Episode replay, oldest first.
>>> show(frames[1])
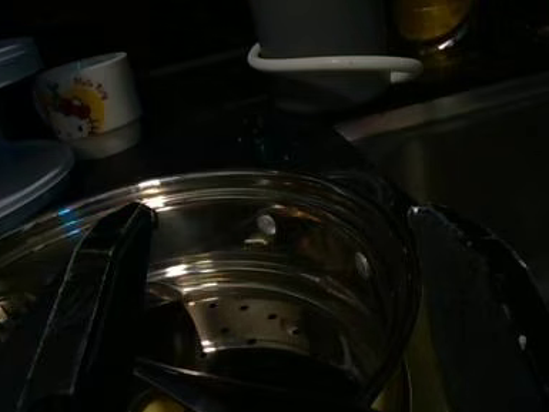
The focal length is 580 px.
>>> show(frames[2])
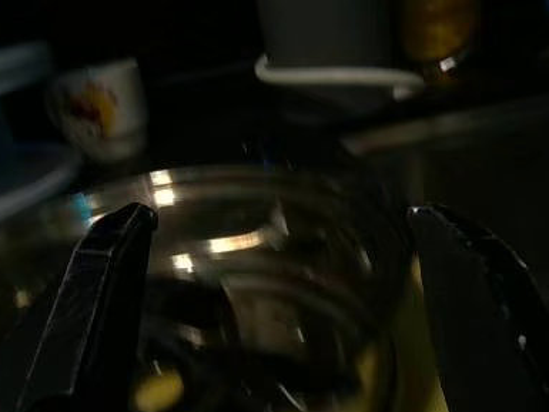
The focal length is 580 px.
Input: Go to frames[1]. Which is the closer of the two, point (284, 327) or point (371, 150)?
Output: Point (284, 327) is closer.
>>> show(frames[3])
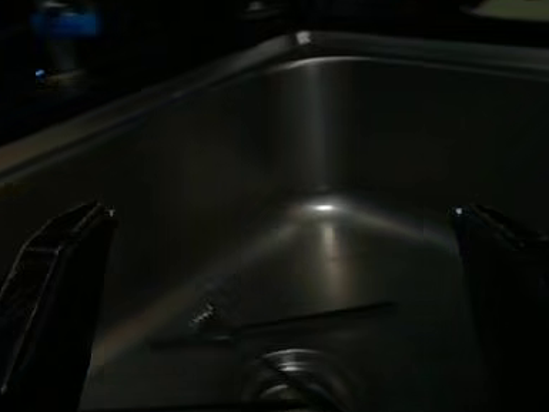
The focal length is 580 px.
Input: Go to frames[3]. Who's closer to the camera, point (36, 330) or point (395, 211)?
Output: Point (36, 330), by the look of it.
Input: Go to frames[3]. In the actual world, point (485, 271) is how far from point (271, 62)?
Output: Around 52.1 cm, point to point.
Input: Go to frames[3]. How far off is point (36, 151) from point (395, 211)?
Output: Around 35.7 cm.
